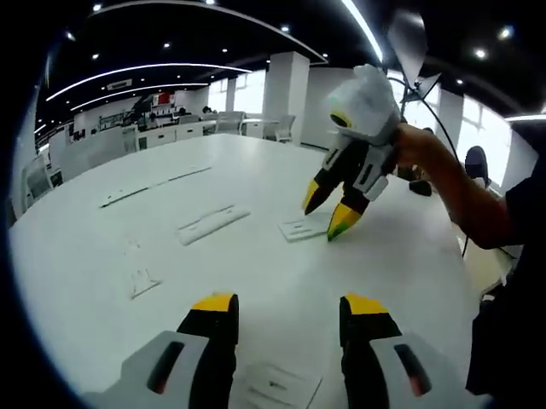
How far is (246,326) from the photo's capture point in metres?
0.12

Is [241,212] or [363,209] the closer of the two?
[363,209]

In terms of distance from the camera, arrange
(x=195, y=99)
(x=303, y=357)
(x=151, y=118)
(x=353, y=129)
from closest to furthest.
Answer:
(x=303, y=357)
(x=353, y=129)
(x=151, y=118)
(x=195, y=99)

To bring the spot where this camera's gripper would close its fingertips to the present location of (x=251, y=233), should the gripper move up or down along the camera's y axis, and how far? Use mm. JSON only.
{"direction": "up", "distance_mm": 23}

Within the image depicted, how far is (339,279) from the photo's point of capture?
0.17 metres

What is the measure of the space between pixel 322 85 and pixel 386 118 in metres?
5.65

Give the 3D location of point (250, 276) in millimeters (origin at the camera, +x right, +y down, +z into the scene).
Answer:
(-33, 62, 163)

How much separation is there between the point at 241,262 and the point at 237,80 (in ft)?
22.84

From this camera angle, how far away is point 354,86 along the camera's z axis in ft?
0.47

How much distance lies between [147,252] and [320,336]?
20.2cm

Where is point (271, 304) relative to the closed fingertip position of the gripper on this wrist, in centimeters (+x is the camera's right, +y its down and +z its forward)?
(-0.9, 2.8, 1.4)

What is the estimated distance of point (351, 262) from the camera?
0.624 ft

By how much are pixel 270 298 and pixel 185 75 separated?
23.207 ft

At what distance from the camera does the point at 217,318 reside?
74mm

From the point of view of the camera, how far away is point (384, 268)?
0.594ft

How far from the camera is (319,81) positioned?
434.4cm

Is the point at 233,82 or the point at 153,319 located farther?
the point at 233,82

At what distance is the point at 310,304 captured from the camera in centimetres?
14.1

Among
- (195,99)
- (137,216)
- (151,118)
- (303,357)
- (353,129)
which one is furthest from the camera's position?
(195,99)

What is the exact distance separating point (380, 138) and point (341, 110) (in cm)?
5.2

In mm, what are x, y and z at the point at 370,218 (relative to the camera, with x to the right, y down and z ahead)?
(143, 12, 278)

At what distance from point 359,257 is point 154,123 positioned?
6.24m

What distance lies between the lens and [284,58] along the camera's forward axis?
321.6 cm

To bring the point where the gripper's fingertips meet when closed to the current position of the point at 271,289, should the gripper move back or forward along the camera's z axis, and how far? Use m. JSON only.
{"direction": "forward", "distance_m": 0.029}

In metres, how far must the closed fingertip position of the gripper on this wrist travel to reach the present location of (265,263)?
0.06

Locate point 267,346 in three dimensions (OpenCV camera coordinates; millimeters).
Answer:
(-13, 99, 105)
